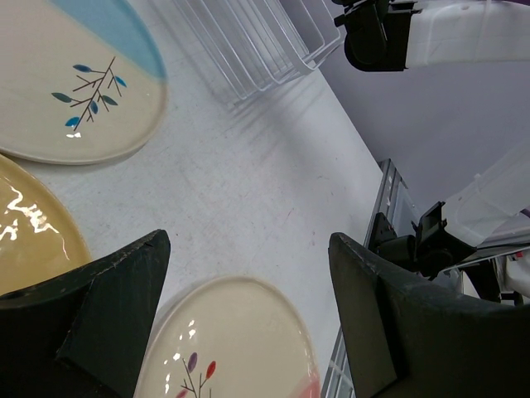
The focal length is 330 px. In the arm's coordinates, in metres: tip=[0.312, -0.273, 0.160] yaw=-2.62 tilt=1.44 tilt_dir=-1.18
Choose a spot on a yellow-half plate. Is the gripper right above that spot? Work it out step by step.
Yellow-half plate: at (43, 246)
Going straight down, the gripper lands at: (117, 290)
Gap right in the picture: about -0.055 m
Gap up in the picture: about 0.018 m
Picture right, in the arm's axes = (cos(yaw), sin(yaw)) = (cos(-2.62), sin(-2.62)) = (-0.867, -0.498)
Picture up, in the arm's axes = (-sin(yaw), cos(yaw)) = (0.498, -0.867)
Move = gap right * picture right + gap up * picture up = -0.055 * (-0.867, -0.498) + 0.018 * (0.498, -0.867) = (0.057, 0.012) m
Target = tip + move = (0.312, -0.273) + (0.057, 0.012) = (0.369, -0.261) m
Length of the move = sqrt(0.057^2 + 0.012^2) = 0.058 m
Lined up (within 0.02 m)? 0.058 >= 0.02, so no
